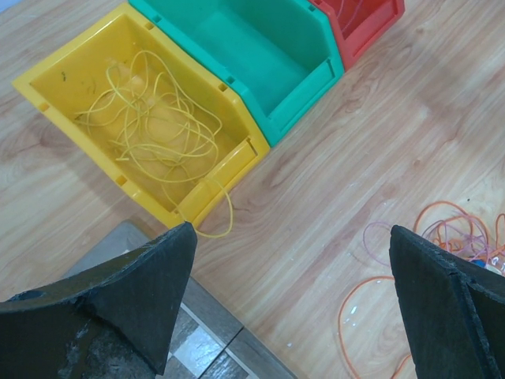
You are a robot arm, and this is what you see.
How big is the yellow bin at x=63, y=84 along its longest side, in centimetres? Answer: 18.3
